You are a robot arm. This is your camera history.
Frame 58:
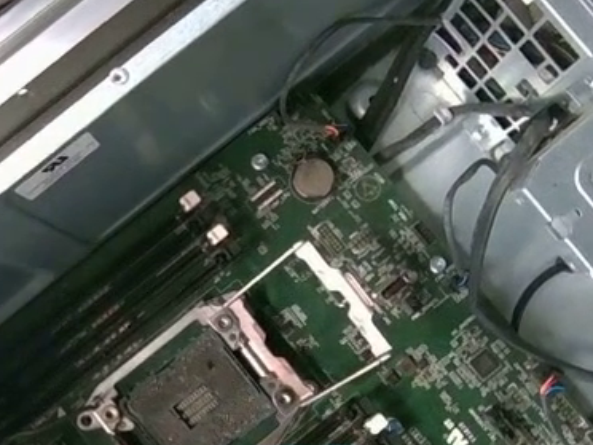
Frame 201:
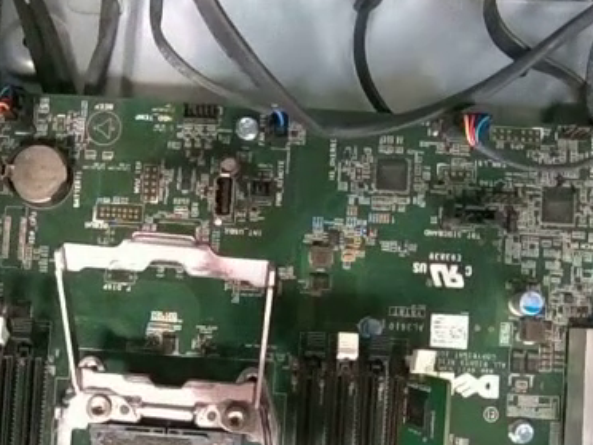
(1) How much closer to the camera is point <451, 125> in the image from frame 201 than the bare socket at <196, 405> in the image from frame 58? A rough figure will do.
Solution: 7 centimetres
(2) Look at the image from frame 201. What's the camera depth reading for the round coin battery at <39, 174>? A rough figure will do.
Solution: 21 centimetres
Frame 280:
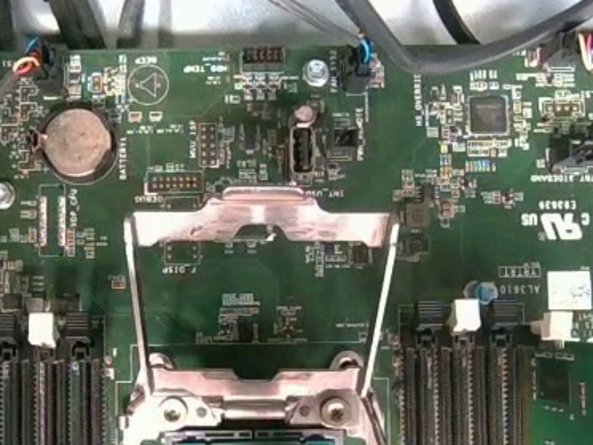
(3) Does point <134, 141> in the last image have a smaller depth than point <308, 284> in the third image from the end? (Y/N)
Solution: Y
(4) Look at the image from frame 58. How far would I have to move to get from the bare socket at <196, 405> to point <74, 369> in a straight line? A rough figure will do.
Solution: 6 centimetres
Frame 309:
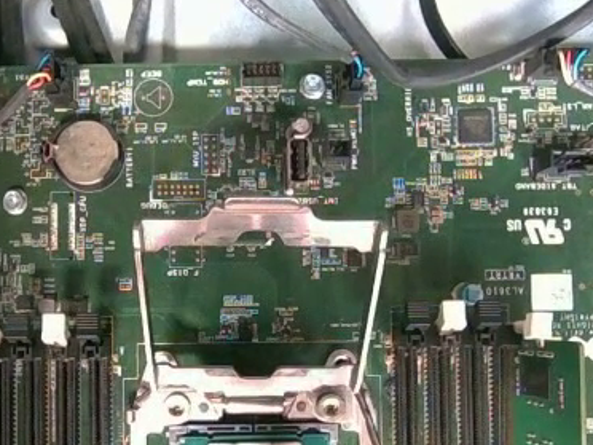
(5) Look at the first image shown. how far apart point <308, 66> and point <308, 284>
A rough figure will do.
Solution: 10 centimetres
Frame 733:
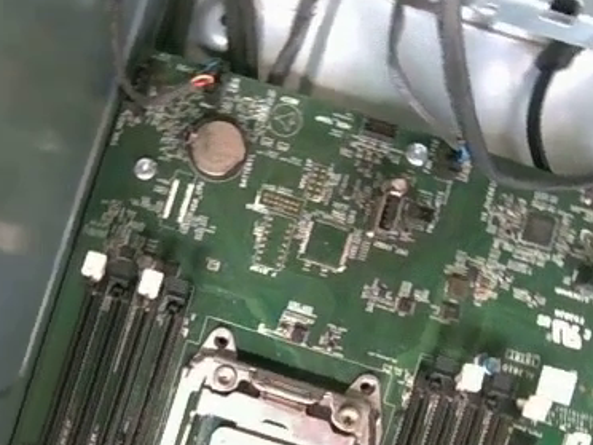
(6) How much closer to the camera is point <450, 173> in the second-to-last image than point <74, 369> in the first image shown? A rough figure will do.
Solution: 9 centimetres
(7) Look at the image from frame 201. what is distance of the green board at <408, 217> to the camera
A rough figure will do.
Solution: 23 centimetres
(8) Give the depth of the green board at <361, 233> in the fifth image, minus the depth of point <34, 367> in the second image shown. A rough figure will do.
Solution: 3 centimetres
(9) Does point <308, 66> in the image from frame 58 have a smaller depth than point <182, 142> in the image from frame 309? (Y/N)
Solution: N
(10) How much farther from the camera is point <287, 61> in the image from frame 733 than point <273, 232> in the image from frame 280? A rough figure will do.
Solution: 7 centimetres
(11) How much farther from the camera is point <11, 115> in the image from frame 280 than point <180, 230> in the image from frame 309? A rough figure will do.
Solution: 4 centimetres
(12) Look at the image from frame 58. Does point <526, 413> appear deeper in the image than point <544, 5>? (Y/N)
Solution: Y
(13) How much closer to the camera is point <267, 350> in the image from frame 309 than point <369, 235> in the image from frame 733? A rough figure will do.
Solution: 4 centimetres
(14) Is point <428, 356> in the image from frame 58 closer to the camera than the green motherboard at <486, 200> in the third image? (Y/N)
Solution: N
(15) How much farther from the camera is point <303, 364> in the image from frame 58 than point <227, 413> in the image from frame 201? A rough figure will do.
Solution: 10 centimetres
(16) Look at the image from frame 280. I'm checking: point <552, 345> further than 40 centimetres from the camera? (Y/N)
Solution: N
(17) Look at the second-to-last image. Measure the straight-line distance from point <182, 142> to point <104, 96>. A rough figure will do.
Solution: 3 centimetres
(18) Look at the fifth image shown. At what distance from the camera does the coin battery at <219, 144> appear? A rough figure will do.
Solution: 23 centimetres
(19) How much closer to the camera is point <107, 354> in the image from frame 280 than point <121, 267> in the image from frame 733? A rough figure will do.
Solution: 3 centimetres
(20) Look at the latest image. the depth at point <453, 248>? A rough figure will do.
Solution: 24 centimetres
